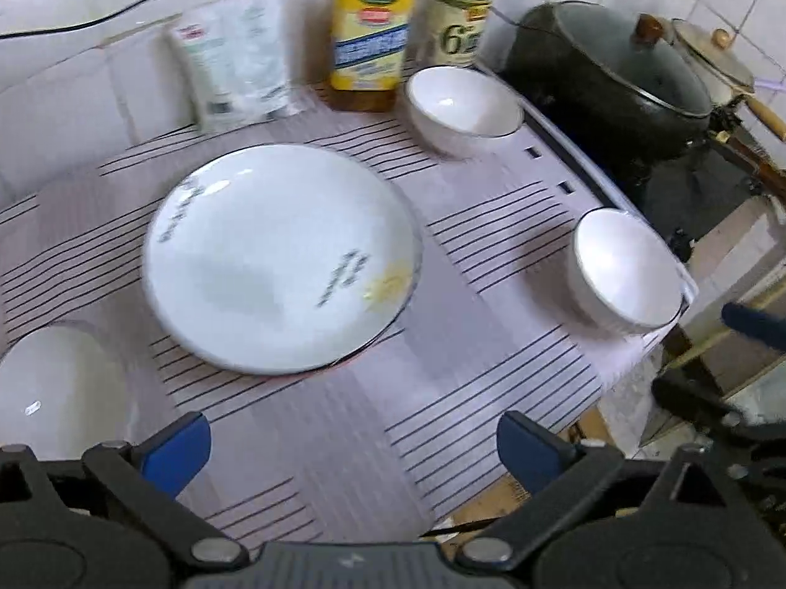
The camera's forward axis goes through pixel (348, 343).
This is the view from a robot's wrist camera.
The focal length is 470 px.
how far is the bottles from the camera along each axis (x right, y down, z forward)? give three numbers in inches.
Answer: (0.9, -10.6, 15.2)
